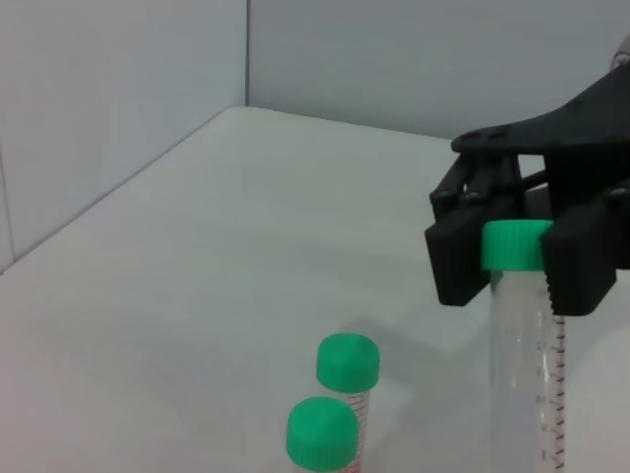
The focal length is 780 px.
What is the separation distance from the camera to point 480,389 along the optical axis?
437 millimetres

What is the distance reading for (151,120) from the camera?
2.147ft

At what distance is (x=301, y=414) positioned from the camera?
0.23 m

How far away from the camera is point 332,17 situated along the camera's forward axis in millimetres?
778

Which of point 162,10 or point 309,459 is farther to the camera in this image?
point 162,10

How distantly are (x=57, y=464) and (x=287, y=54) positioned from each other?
53.7cm

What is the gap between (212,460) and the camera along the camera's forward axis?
0.37 metres

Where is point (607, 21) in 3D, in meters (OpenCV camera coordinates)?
(0.261, -0.192, 0.708)

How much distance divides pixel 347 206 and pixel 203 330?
20.5 centimetres

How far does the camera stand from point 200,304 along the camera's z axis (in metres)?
0.49

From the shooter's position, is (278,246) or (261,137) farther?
(261,137)

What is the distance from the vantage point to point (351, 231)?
0.59m

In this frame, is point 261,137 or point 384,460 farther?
point 261,137

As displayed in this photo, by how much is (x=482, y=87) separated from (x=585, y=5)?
115 mm

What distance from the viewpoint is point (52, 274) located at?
50.6cm

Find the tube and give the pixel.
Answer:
(523, 405)

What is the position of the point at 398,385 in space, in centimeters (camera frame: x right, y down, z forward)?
(4.6, 8.3, 43.3)

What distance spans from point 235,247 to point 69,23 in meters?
0.18
